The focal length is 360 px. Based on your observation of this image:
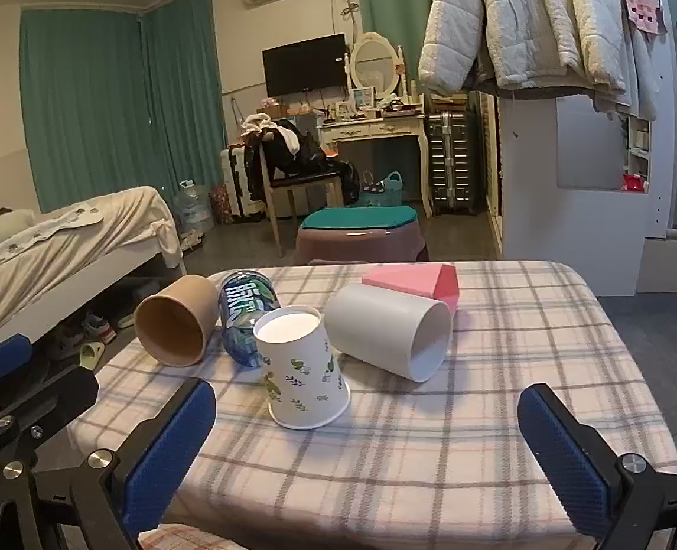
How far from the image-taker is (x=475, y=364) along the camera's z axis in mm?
310

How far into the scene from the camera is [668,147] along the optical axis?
88.3cm

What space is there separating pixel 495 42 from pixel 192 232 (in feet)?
8.409

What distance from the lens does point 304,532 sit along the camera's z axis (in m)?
0.203

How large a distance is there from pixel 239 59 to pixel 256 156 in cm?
164.7

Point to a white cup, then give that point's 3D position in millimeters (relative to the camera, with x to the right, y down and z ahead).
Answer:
(390, 333), at (41, 47, 285)

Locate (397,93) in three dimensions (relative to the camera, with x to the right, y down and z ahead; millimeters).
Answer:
(420, -1371, 2475)

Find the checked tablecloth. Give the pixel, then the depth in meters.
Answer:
[428, 448], 0.235 meters

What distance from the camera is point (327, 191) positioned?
2969mm

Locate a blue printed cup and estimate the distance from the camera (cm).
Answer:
(245, 315), 33.1 cm

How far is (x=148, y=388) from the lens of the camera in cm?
34.5

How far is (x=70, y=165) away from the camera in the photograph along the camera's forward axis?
245.1 centimetres

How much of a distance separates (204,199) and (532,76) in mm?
2734

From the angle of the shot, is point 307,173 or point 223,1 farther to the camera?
point 223,1

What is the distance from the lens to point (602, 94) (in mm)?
836

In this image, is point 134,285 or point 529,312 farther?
point 134,285

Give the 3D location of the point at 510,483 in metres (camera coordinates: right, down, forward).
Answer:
(0.109, 0.137, 0.190)

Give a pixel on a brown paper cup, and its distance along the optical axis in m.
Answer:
[175, 319], 0.436 m

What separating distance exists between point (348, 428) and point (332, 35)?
2.968 m

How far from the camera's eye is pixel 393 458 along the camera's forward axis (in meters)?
0.234

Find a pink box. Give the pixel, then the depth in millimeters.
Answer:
(416, 283), 357 millimeters

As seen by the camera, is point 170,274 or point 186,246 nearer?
point 170,274
